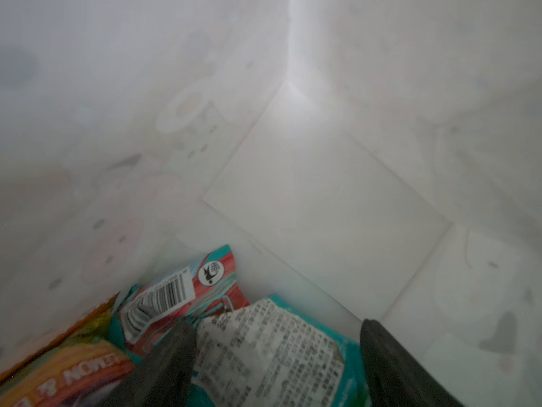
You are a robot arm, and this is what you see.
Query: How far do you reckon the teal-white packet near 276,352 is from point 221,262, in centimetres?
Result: ~4.1 cm
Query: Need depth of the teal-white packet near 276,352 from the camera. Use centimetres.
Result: The teal-white packet near 276,352 sits about 8.8 cm away.
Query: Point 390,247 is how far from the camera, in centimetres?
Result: It's about 11.7 cm away.
